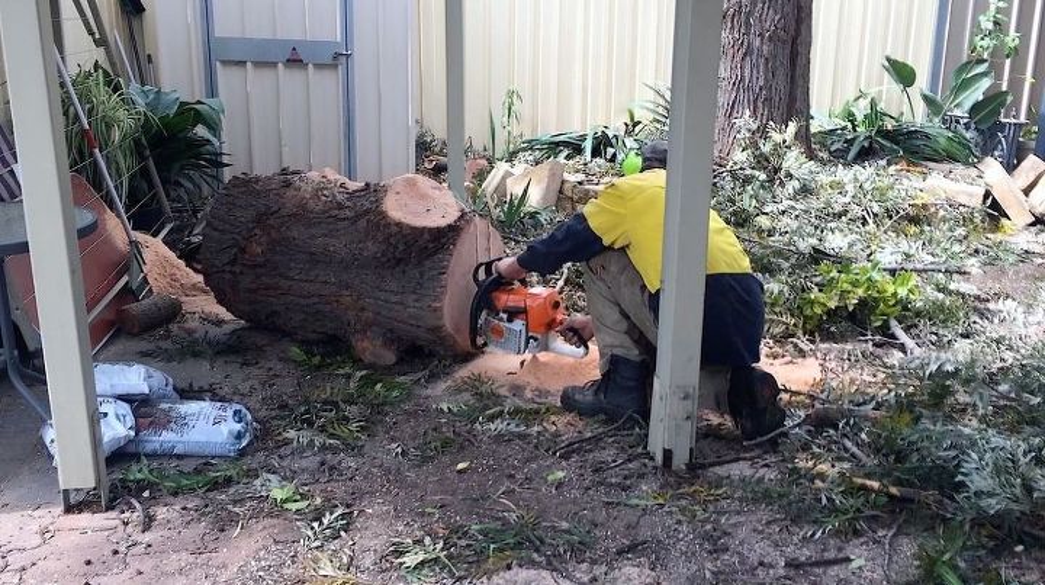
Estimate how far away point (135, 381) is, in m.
3.604
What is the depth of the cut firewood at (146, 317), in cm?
482.8
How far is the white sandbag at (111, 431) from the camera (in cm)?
329.7
